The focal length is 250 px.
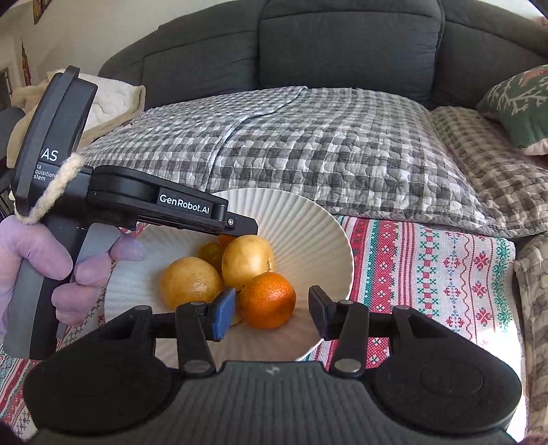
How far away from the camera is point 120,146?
18.14 inches

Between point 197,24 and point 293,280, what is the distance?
1078mm

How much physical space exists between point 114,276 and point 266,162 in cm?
22.5

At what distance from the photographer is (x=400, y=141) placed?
29.8 centimetres

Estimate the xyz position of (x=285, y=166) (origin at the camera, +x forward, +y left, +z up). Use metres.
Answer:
(0.307, -0.017, 0.081)

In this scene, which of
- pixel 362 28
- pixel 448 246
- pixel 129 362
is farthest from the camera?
pixel 362 28

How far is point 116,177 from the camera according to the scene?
105 mm

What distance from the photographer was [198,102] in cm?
73.1

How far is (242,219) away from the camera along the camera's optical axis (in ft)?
0.661

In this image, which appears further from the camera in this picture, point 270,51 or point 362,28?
point 270,51

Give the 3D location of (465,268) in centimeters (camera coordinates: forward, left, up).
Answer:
(18.0, -17.5, -3.2)

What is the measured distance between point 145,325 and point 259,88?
87.0 centimetres

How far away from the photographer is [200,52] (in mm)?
756

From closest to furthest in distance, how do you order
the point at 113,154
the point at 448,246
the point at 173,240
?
1. the point at 448,246
2. the point at 173,240
3. the point at 113,154

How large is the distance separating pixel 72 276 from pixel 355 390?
0.524ft

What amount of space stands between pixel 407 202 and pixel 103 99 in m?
1.319

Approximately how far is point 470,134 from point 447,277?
0.353 m

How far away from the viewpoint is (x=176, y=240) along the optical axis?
0.250 meters

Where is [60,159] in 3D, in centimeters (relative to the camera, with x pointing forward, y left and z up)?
(9.6, 11.1, 3.9)

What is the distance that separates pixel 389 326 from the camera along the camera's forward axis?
0.279 ft

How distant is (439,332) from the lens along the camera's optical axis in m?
0.065

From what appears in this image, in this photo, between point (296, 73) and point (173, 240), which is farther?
point (296, 73)

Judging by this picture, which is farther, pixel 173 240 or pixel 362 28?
pixel 362 28
